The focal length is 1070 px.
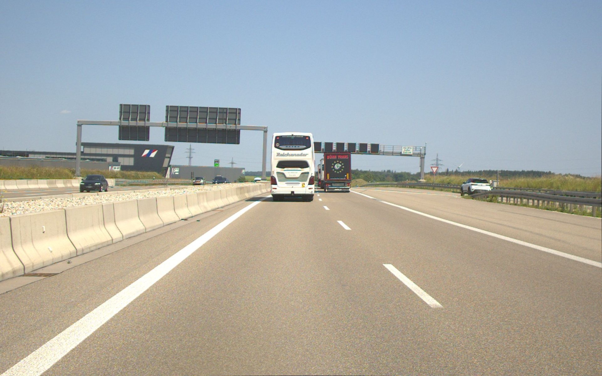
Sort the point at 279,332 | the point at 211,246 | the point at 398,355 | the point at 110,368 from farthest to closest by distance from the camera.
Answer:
the point at 211,246 > the point at 279,332 > the point at 398,355 > the point at 110,368

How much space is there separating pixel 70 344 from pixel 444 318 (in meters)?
4.07

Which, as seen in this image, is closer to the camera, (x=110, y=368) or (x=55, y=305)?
(x=110, y=368)

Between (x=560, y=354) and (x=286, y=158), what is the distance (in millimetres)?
51867

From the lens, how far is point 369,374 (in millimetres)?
8220

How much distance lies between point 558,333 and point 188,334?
3573mm

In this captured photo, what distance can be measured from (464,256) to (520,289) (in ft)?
18.3

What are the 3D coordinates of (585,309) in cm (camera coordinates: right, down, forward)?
(328, 142, 1228)

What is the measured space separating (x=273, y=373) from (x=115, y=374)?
1194mm

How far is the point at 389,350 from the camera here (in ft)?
30.8

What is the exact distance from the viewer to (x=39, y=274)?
15994mm

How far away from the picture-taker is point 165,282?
14.9m

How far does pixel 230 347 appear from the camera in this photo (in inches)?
371

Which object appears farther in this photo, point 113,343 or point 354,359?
point 113,343

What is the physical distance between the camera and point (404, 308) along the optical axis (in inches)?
480

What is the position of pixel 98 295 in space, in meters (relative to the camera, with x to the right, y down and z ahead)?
(-2.48, 1.37, 13.29)

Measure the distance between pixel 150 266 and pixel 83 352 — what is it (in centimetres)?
836

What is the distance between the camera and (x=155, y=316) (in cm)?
1136

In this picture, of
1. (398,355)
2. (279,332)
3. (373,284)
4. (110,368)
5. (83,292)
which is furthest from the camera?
(373,284)

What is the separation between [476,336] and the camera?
10.2 metres

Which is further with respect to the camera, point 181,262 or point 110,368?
point 181,262

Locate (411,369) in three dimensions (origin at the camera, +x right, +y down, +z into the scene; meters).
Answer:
(0.88, 1.44, 8.38)

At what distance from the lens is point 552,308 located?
12.5m
